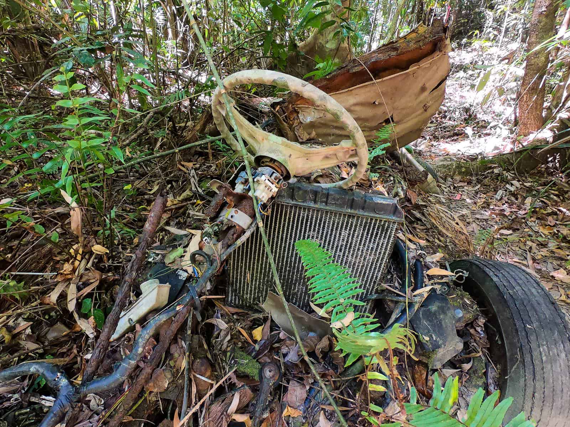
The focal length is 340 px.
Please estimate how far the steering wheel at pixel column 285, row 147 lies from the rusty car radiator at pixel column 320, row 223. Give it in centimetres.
approximately 23.7 cm
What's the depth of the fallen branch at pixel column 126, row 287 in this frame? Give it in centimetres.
approximately 66.5 cm
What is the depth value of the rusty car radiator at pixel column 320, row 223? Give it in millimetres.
approximately 893 mm
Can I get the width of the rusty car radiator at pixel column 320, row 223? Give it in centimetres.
approximately 38.5 cm
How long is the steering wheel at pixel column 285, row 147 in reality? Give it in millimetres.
approximately 383 mm
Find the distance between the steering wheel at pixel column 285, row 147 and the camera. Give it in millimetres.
approximately 766 mm
